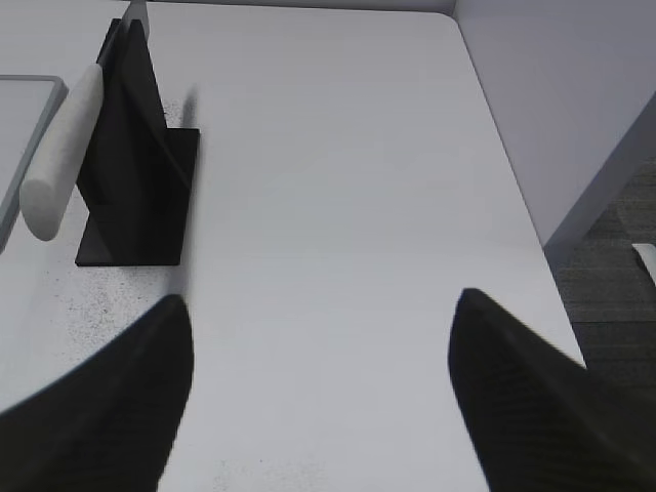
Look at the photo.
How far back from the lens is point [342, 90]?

21.7 inches.

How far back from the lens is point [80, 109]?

11.6 inches.

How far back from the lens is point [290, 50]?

23.1 inches.

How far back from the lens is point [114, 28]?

15.0 inches.

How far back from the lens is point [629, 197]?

57.5 inches.

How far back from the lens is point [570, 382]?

3.2 inches.

